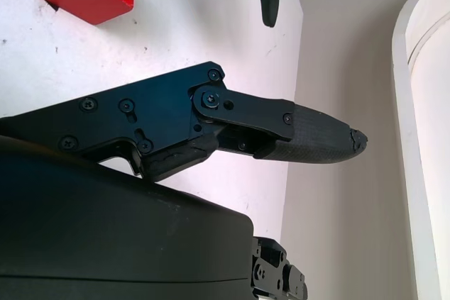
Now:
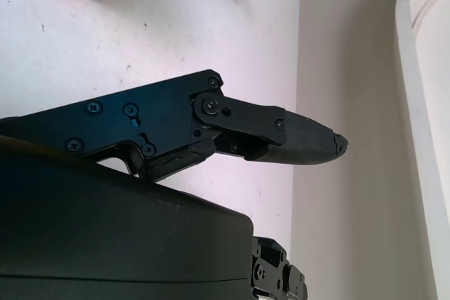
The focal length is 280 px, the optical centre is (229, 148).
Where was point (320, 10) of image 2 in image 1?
[323, 37]
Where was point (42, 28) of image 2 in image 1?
[55, 50]
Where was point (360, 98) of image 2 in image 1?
[358, 123]
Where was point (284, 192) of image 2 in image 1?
[276, 209]
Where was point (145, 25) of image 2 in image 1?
[146, 48]
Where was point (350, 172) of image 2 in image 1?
[346, 194]
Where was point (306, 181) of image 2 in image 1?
[302, 201]
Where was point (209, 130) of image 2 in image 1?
moved
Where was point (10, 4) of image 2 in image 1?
[32, 31]
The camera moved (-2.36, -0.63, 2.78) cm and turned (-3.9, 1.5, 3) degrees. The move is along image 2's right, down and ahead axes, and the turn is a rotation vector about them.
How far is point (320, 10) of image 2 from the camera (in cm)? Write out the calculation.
In image 1: (323, 37)
Lens distortion: small
Corrected for the turn = (323, 37) rotated by (3.9, -1.5, -3) degrees = (311, 11)
Disparity in x = 311 - 320 = -9 px, too small to triangulate
Depth ≈ 100.0 cm
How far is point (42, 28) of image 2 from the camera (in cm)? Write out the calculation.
In image 1: (55, 50)
Lens distortion: small
Corrected for the turn = (55, 50) rotated by (3.9, -1.5, -3) degrees = (34, 36)
Disparity in x = 34 - 42 = -8 px, too small to triangulate
Depth ≈ 16.7 cm
